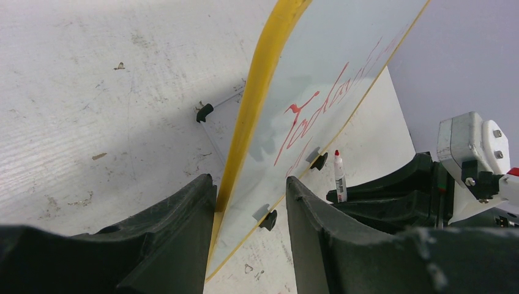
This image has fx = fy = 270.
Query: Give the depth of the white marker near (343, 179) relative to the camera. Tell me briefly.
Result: Close to 11.2 inches.
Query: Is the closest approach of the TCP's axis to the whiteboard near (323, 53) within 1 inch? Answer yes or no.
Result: no
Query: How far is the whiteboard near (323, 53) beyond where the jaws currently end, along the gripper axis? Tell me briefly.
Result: 0.9 inches along the approach axis.
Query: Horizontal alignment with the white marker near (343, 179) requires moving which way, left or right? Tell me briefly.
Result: From what I can see, right.
